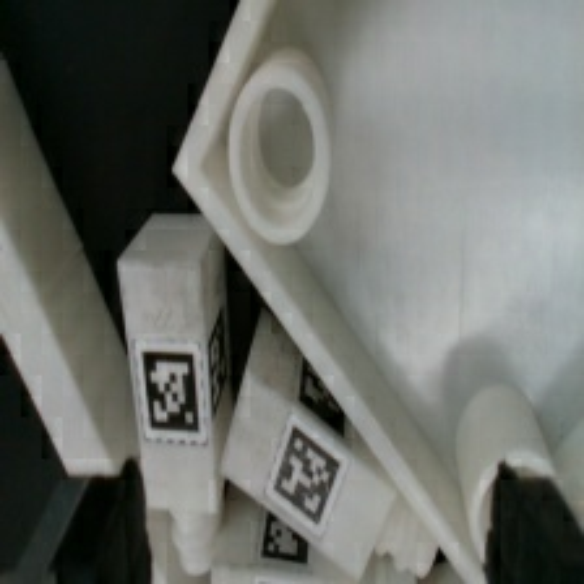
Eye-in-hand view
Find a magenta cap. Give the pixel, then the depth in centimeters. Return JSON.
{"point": null, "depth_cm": null}
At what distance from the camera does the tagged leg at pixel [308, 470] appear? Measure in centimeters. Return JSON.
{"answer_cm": 16.1}
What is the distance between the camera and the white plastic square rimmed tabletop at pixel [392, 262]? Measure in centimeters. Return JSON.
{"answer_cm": 16.5}
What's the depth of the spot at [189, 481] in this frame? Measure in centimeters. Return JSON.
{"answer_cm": 16.7}
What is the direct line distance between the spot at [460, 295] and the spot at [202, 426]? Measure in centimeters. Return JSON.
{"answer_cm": 10.6}
